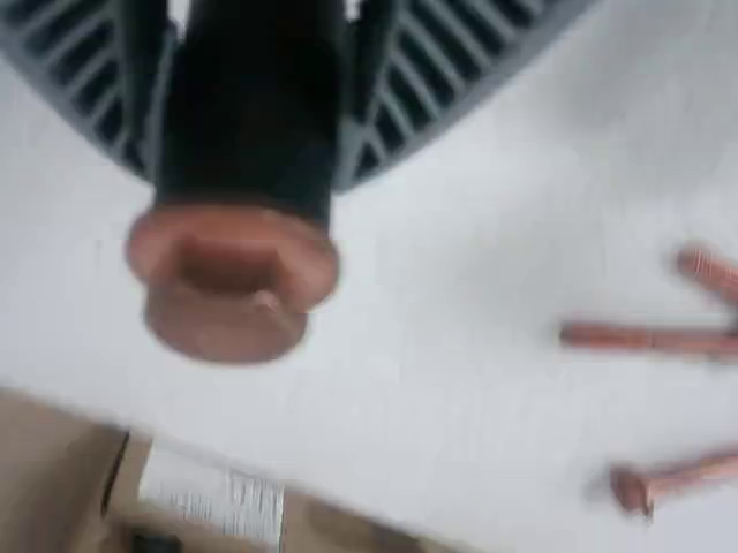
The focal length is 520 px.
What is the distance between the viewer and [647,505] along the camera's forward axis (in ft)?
0.81

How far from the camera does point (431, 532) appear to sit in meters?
0.26

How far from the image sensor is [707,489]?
24.8 cm

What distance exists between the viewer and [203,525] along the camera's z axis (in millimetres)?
288

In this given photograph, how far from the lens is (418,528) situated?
0.877ft

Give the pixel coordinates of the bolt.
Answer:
[232, 282]

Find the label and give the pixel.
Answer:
[215, 497]

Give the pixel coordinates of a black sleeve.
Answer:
(249,105)
